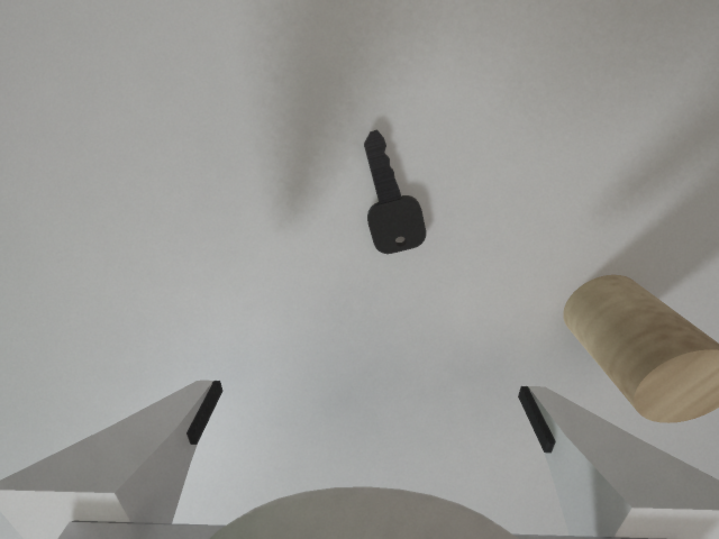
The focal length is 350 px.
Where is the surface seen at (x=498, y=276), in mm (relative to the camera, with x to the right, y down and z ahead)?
(55, 3, 139)

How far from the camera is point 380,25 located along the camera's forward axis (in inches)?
3.97

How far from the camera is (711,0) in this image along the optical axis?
0.10m

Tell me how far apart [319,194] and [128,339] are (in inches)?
4.32

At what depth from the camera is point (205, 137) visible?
116 millimetres

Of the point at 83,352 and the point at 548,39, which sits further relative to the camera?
the point at 83,352

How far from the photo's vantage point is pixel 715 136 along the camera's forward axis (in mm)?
114

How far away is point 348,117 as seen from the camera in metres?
0.11

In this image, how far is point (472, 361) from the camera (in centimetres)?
16.0

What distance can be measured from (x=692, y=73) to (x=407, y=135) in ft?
0.28

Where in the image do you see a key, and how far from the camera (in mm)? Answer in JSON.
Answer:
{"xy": [391, 204], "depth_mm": 122}

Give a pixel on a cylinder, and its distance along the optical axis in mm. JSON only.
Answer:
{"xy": [646, 348], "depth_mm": 108}

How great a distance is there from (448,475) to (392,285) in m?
0.13

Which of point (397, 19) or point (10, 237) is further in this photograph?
point (10, 237)

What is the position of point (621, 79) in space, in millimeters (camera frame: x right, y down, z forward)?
(79, -57, 107)

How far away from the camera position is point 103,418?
0.18 m

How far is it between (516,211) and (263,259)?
0.313 feet

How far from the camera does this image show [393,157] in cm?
11.8

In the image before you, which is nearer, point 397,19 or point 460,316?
point 397,19
